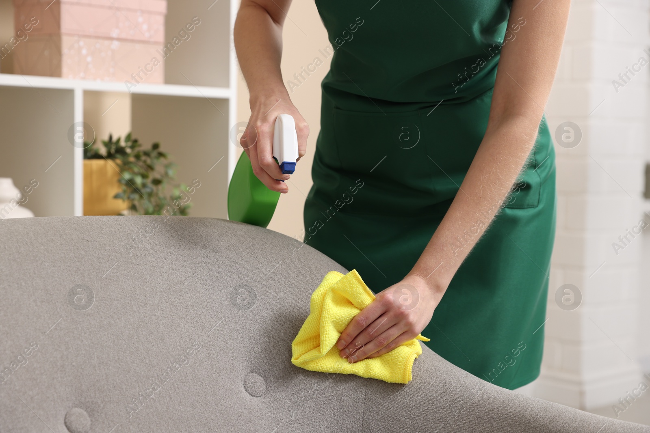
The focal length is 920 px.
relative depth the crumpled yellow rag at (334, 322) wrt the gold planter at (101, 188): -94 cm
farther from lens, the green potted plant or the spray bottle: the green potted plant
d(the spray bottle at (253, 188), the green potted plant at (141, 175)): 89 cm
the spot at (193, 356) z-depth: 113 cm
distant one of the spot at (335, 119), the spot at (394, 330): the spot at (335, 119)
